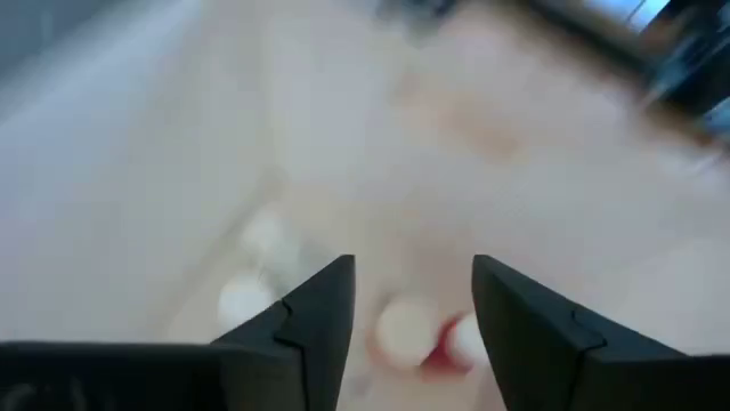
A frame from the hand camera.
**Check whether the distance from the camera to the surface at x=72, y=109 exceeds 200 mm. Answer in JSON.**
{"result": true}

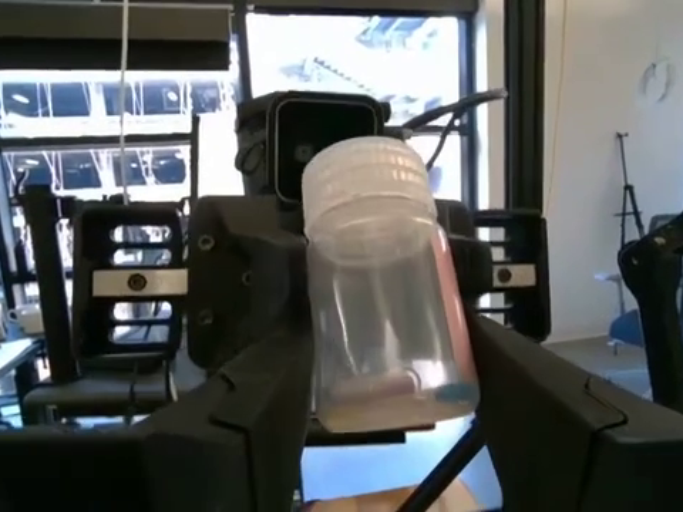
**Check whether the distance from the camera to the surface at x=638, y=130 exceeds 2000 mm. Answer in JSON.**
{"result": true}

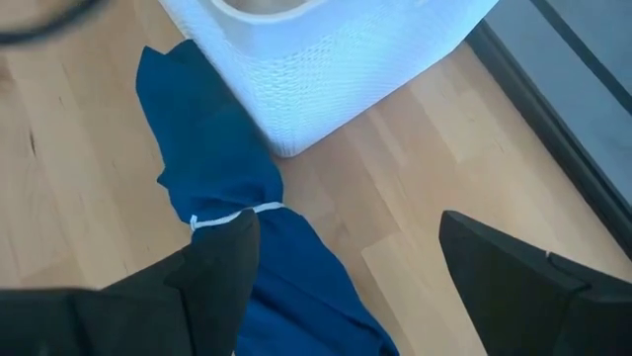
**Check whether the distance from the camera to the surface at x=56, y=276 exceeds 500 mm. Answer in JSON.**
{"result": false}

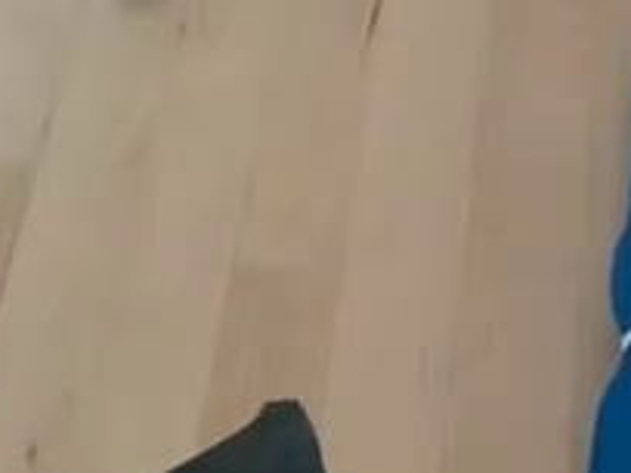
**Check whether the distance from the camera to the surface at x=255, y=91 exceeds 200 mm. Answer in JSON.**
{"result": true}

